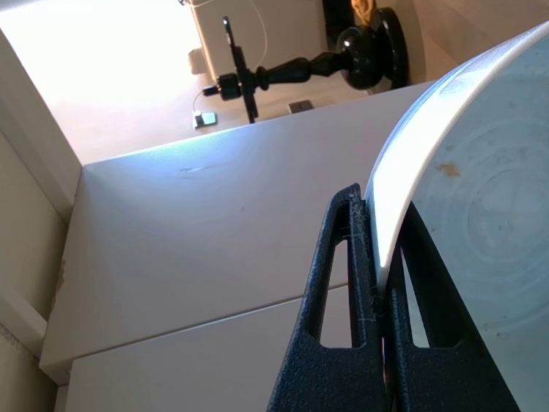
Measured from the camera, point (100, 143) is 1.91 m away.
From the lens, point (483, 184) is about 0.16 m away.
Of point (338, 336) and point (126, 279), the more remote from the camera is point (126, 279).
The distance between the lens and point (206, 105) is 2.02 m.
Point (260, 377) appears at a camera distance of 0.43 m.
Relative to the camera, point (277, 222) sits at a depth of 0.58 m.
